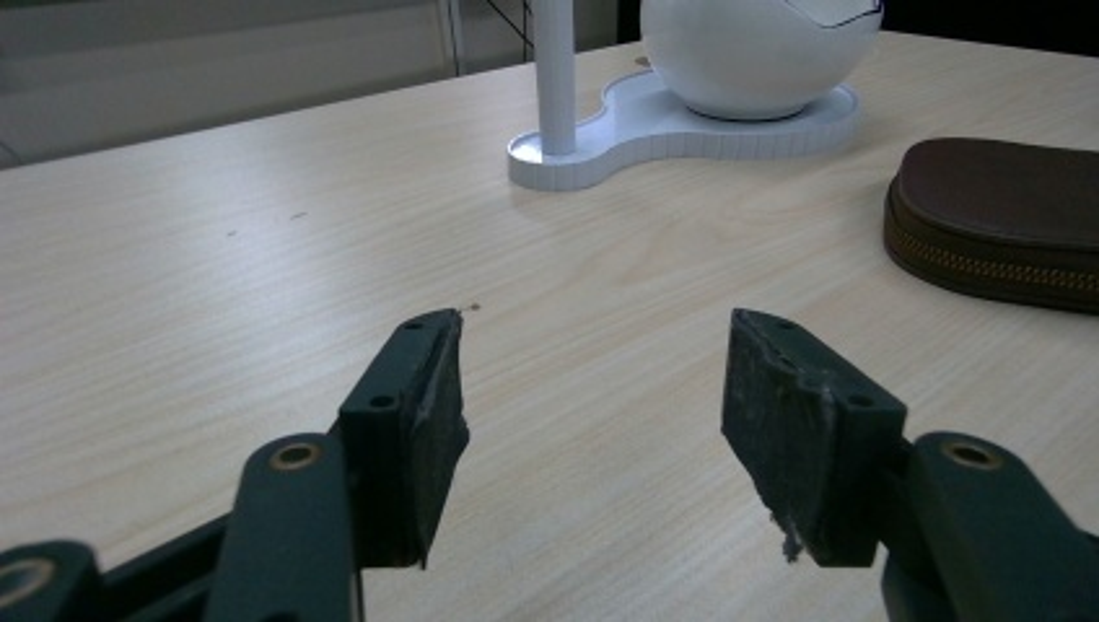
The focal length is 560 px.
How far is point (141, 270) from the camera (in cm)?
25.0
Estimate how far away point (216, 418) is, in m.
0.17
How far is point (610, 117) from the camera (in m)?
0.36
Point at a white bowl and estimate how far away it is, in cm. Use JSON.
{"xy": [750, 58], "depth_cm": 29.6}
